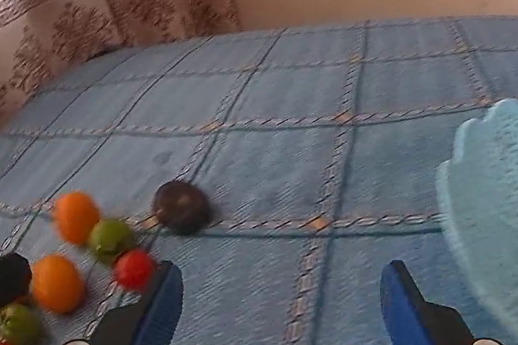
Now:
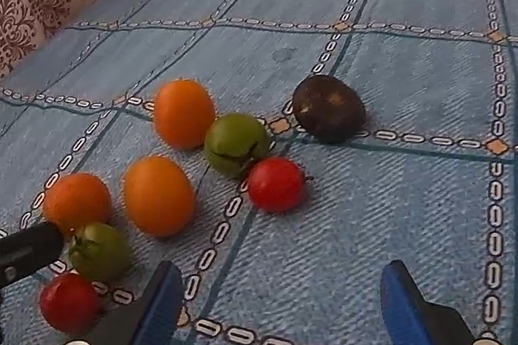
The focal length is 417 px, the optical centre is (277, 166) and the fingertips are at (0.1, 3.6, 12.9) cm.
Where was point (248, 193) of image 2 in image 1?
[118, 278]
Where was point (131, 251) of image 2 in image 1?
[41, 325]
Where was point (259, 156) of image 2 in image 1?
[126, 250]
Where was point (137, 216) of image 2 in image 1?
[44, 299]
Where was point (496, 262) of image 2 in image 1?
[298, 320]
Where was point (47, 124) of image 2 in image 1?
out of view
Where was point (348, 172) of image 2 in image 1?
[194, 256]
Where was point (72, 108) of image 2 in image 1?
[2, 212]
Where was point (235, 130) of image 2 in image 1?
[106, 232]
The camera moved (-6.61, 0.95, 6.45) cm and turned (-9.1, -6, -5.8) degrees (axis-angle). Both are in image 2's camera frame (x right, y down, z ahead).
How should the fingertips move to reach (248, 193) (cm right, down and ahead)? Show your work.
In image 1: (118, 278)
Lens distortion: too large to triangulate
Depth: about 20.0 cm
Right of the camera = (x - centre x) * depth / focal length = (248 - 277) * 20.0 / 417 = -1.4 cm
Down from the camera = (y - centre y) * depth / focal length = (193 - 166) * 20.0 / 417 = 1.3 cm
Offset = (right, down, depth) - fingertips = (-1.4, 1.3, 20.0) - (0.1, 3.6, 12.9) = (-1.5, -2.3, 7.1) cm
Would closing now pinch that exact spot? no
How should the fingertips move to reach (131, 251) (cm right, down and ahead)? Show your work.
In image 1: (41, 325)
Lens distortion: too large to triangulate
Depth: about 20.0 cm
Right of the camera: about -7.4 cm
Down from the camera: about 4.3 cm
Offset = (right, down, depth) - fingertips = (-7.4, 4.3, 20.0) - (0.1, 3.6, 12.9) = (-7.5, 0.7, 7.1) cm
Would closing now pinch that exact spot? no
